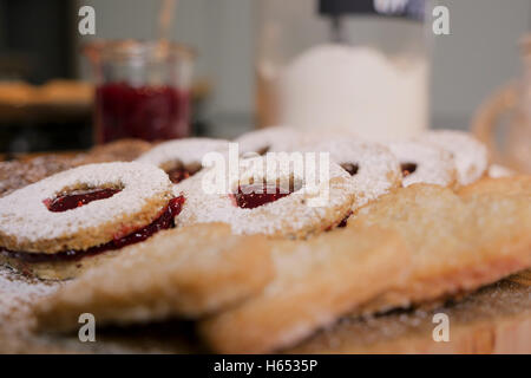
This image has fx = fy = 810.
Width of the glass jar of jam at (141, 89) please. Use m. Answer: 0.098 m
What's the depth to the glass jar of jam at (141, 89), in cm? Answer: 63.7 cm
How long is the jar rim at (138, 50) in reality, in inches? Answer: 3.5 in
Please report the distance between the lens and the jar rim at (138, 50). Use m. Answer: 0.641 m
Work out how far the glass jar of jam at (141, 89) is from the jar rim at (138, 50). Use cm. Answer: 3.2 cm
